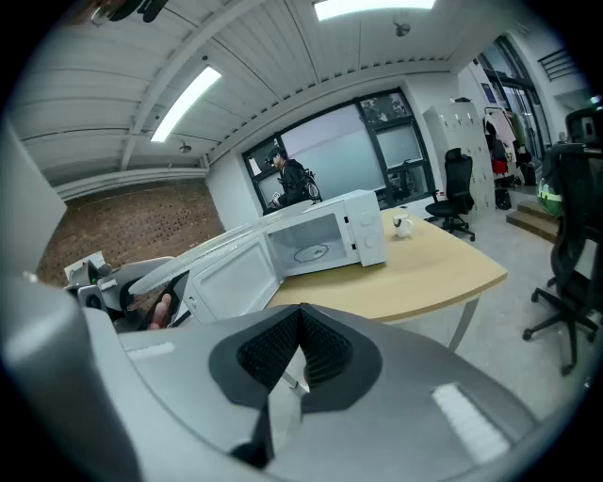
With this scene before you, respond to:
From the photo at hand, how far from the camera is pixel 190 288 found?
0.273 metres

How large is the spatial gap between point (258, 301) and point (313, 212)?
35.1 cm

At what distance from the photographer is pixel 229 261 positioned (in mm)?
390

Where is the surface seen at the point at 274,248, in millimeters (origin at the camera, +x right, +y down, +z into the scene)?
(-114, 46, 588)

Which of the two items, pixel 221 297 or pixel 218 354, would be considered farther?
pixel 221 297

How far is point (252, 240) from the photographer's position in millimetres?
486

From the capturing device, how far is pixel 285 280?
23.04 inches

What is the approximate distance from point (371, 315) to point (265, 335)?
0.313 meters

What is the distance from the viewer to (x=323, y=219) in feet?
2.345

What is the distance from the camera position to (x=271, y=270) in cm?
54.3

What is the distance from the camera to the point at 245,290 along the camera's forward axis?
41.3cm

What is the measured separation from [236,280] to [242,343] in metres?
0.390

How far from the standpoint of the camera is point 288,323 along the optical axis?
90 millimetres

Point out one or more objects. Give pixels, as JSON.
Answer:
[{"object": "open microwave", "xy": [326, 235]}]

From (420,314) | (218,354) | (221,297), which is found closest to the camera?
(218,354)

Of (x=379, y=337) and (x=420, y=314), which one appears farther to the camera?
(x=420, y=314)

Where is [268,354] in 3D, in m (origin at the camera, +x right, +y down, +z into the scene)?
(-0.020, 0.071, 0.071)

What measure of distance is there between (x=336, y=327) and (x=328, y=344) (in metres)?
0.013
